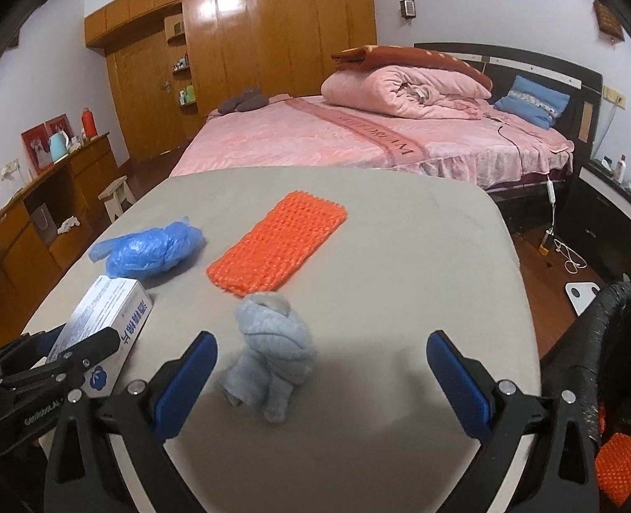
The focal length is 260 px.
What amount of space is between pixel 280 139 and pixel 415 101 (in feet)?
1.884

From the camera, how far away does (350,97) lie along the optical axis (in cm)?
98.3

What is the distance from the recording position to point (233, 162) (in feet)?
2.016

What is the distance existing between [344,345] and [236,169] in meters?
0.354

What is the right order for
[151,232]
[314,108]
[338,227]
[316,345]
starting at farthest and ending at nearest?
[314,108] > [338,227] > [151,232] > [316,345]

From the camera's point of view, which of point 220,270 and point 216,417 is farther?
point 220,270

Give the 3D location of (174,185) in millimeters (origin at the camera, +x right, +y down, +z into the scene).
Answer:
(-254, -127, 396)

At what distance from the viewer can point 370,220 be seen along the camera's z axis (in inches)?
9.63

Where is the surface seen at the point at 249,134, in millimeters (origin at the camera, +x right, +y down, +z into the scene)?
(-237, -433, 818)

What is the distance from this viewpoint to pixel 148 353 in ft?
0.502

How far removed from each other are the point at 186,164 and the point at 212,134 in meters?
0.406

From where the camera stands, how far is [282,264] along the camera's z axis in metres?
0.192

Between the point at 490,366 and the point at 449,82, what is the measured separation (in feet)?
3.797

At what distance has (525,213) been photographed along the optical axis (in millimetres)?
871

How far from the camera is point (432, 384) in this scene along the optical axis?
0.403 feet

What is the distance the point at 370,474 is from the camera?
9.0 centimetres

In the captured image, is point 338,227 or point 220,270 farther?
point 338,227

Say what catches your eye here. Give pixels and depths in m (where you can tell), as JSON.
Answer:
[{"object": "crumpled grey sock", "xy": [273, 358], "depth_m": 0.116}, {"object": "black-lined trash bin", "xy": [621, 325]}, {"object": "table", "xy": [405, 262], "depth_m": 0.198}]
